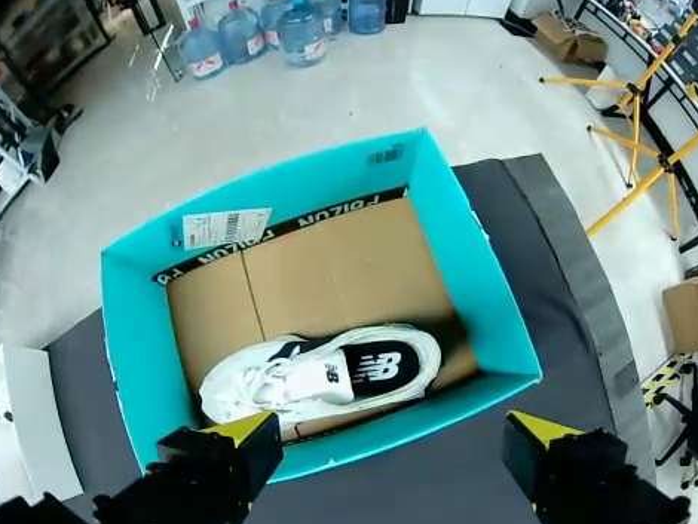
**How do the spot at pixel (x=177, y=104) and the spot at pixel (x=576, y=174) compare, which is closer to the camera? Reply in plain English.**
The spot at pixel (x=576, y=174) is closer.

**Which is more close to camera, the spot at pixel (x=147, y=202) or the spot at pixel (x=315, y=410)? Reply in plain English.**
The spot at pixel (x=315, y=410), by the look of it.

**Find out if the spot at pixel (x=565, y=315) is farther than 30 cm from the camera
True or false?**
True

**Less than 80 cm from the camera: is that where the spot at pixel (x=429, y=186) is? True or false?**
True

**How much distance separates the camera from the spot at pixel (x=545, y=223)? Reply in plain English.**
Looks like 43.9 cm.

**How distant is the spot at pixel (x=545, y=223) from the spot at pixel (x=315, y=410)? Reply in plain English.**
approx 44.5 cm

